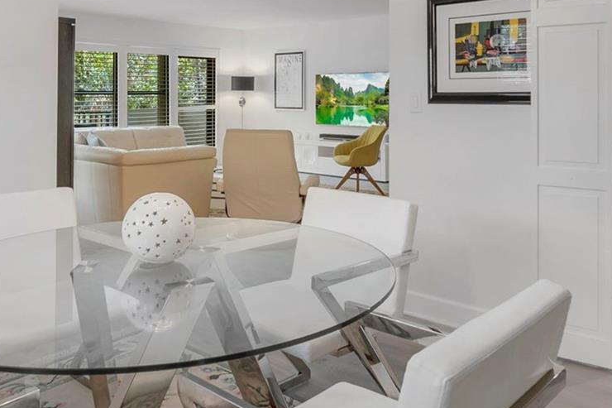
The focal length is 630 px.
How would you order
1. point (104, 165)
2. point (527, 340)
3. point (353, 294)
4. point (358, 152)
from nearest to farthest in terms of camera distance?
point (527, 340)
point (353, 294)
point (104, 165)
point (358, 152)

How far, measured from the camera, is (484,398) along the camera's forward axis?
1.04 m

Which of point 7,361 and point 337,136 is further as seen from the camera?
point 337,136

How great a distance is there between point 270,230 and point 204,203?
10.6 ft

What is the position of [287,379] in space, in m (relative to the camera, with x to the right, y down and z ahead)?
(-0.07, 0.70, 2.72)

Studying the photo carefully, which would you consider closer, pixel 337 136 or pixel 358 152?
pixel 358 152

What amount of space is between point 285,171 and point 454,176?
214cm

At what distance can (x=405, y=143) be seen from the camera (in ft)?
11.8

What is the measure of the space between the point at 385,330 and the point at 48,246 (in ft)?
3.90

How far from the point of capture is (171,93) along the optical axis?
31.6 feet

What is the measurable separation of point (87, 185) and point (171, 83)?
4411 millimetres

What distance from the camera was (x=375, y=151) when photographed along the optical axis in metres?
8.10

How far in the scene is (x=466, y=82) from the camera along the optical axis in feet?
10.8

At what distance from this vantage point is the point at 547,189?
306 centimetres

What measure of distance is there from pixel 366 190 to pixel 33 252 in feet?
23.5

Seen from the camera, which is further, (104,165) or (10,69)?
(104,165)

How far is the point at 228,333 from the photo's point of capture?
1.47 meters

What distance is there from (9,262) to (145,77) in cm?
775

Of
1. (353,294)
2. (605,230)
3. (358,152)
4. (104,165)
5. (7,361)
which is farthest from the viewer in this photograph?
(358,152)

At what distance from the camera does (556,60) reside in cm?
293

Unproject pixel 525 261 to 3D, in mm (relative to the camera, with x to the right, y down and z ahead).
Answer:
(1098, 271, 3196)

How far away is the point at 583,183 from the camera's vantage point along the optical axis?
2923 mm

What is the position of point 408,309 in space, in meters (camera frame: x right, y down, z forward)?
(0.59, 0.58, 3.72)
